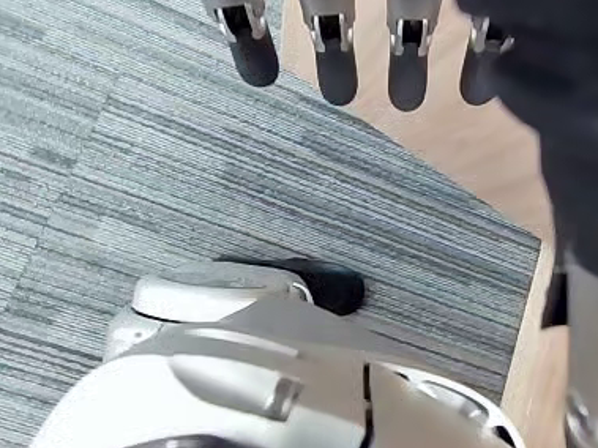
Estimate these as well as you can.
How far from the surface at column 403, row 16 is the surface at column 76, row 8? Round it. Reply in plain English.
The surface at column 76, row 8 and the surface at column 403, row 16 sit about 59 centimetres from each other.

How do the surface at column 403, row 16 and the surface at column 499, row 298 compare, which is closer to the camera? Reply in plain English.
Between the surface at column 499, row 298 and the surface at column 403, row 16, the nearer to the camera turns out to be the surface at column 403, row 16.

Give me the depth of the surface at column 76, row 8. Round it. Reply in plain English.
In camera coordinates, the surface at column 76, row 8 has a depth of 61 centimetres.

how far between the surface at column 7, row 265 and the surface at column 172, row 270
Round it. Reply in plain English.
A straight line from the surface at column 7, row 265 to the surface at column 172, row 270 would be 16 centimetres long.

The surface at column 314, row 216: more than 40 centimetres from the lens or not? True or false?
true

